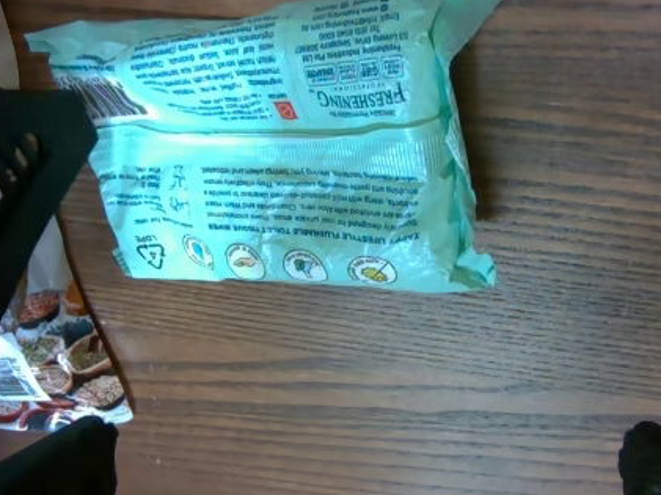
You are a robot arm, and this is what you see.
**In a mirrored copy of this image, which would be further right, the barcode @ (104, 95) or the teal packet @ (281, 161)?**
the barcode

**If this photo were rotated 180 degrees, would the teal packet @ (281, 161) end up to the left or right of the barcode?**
left

